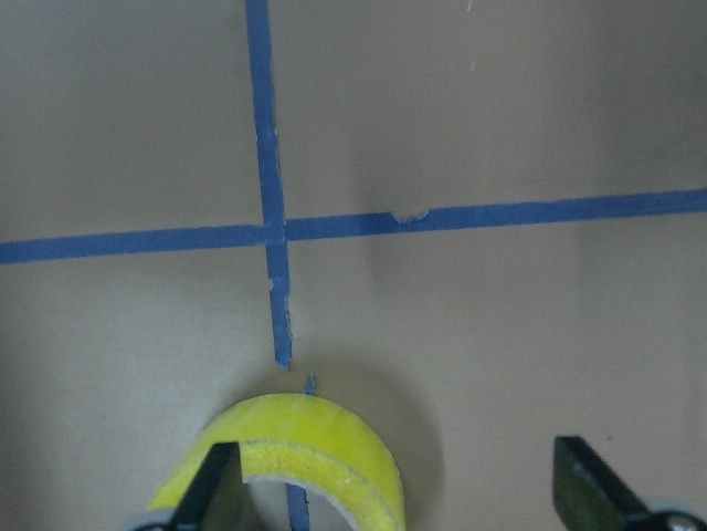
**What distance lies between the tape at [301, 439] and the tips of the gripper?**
roughly 5.2 cm

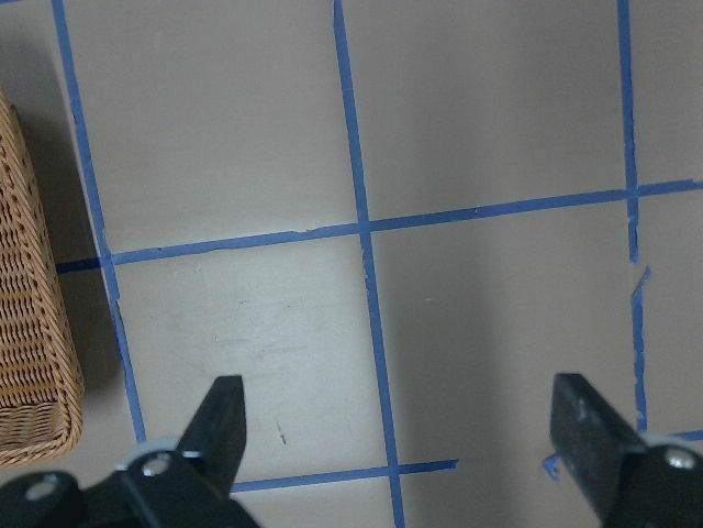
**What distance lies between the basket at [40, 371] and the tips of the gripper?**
roughly 43.5 cm

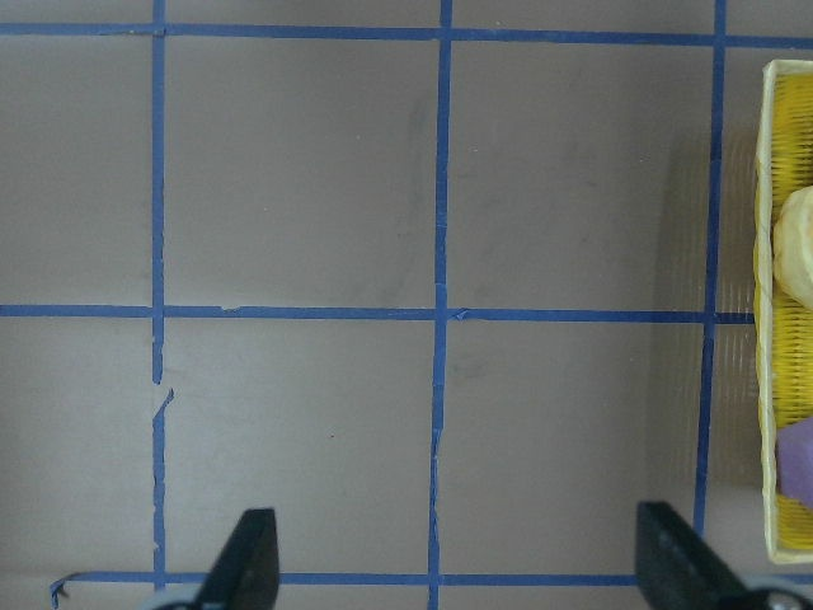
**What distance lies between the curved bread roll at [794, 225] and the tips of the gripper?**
roughly 44.2 cm

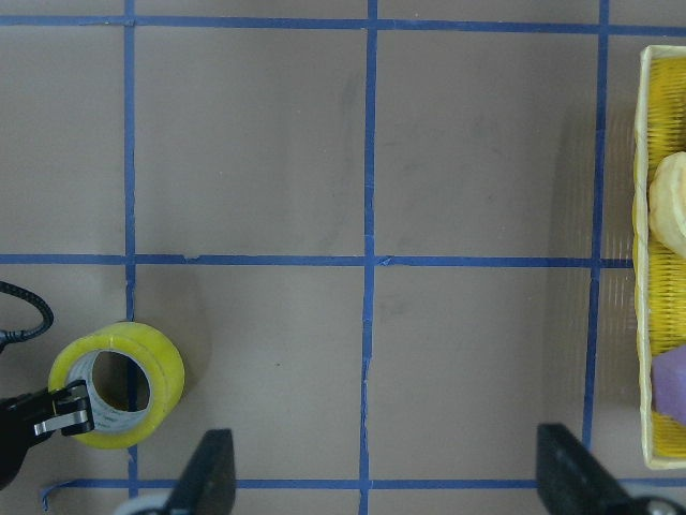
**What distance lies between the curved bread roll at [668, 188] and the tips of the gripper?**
roughly 44.0 cm

